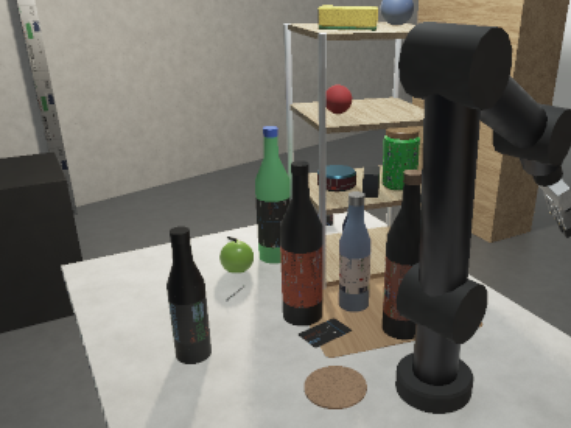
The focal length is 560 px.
which one closer to camera, the spot at pixel <330, 224> or the bottle at <355, 257>? bottle at <355, 257>
which one closer to camera, the jar at <399, 156> or the spot at pixel <495, 416>? spot at pixel <495, 416>
which one closer to camera, the spot at pixel <195, 298> or the spot at pixel <335, 277>? spot at pixel <195, 298>
